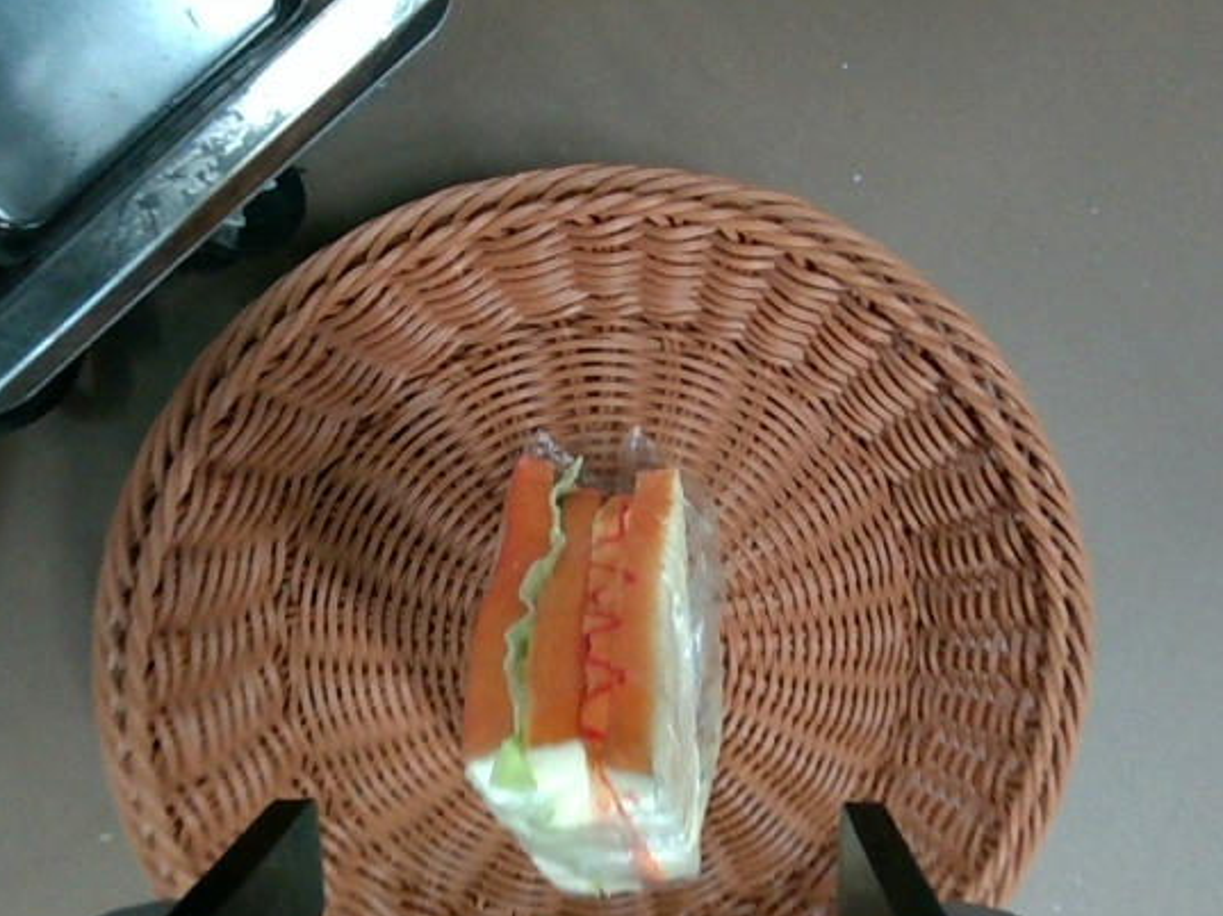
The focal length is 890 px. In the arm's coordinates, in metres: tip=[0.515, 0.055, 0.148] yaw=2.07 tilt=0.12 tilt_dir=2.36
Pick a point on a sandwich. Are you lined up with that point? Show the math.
Sandwich: at (588, 671)
Spot straight below the gripper: (582, 780)
Offset right in the image ≈ 0.003 m
Offset up in the image ≈ 0.019 m
Image right, in the arm's axes = (cos(yaw), sin(yaw)) = (cos(2.07), sin(2.07)) = (-0.479, 0.878)
Image up, in the arm's axes = (-sin(yaw), cos(yaw)) = (-0.878, -0.479)
Move = offset right × image right + offset up × image up = 0.003 × (-0.479, 0.878) + 0.019 × (-0.878, -0.479) = (-0.018, -0.006) m
Target = tip + move = (0.515, 0.055) + (-0.018, -0.006) = (0.497, 0.049) m
Distance to move = √((-0.018)² + (-0.006)²) = 0.019 m
Lined up (within 0.02 m)? 0.019 < 0.02, so yes
